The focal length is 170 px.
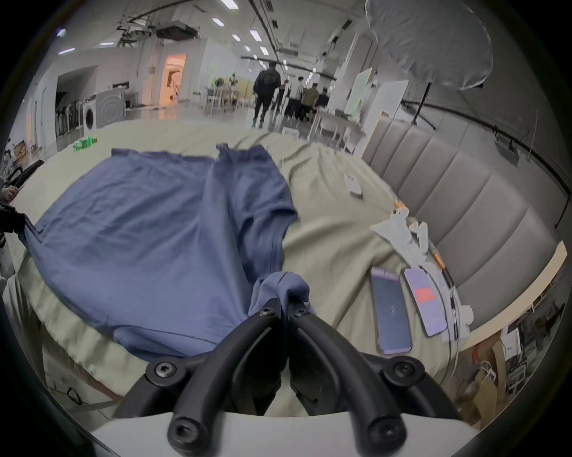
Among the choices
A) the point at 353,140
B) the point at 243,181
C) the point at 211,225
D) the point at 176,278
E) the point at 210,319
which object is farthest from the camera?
the point at 353,140

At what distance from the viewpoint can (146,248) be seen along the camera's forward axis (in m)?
0.196

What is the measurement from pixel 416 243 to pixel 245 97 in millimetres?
7464

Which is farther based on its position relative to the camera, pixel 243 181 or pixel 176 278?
pixel 243 181

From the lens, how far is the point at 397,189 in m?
0.649

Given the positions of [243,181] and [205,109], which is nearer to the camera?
[243,181]

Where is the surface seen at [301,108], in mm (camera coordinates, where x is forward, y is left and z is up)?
(5221, -568, 4430)

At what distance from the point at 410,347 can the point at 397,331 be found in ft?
0.133

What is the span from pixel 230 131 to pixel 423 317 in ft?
3.225

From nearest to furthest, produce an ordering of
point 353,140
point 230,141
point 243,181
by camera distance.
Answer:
point 243,181
point 230,141
point 353,140

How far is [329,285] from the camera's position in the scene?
24.0 cm

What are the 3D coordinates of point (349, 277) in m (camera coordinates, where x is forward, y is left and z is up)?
(0.260, -0.105, -0.080)

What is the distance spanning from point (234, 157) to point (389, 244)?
0.465 metres

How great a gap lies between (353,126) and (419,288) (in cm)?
346.6

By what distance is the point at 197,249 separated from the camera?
0.224 metres

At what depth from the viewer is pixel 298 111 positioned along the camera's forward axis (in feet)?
17.274

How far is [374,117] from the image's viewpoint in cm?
241.6

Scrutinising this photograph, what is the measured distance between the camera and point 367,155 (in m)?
0.918

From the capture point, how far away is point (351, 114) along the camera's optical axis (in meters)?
3.049

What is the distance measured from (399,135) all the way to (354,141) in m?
3.008

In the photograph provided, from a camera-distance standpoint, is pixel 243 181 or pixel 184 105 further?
pixel 184 105

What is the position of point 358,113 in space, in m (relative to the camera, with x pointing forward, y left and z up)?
(2.918, -1.584, 2.507)

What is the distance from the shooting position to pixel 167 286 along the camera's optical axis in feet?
0.538
